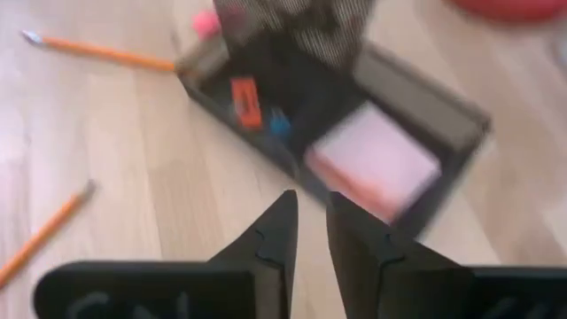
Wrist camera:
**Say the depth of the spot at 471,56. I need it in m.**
0.27 m

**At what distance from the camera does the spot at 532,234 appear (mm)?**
213 mm

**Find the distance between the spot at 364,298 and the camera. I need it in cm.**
6 cm

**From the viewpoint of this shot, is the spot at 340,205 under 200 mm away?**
Yes

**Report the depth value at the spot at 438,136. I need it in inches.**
9 in

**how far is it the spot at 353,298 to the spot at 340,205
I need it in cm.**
3 cm

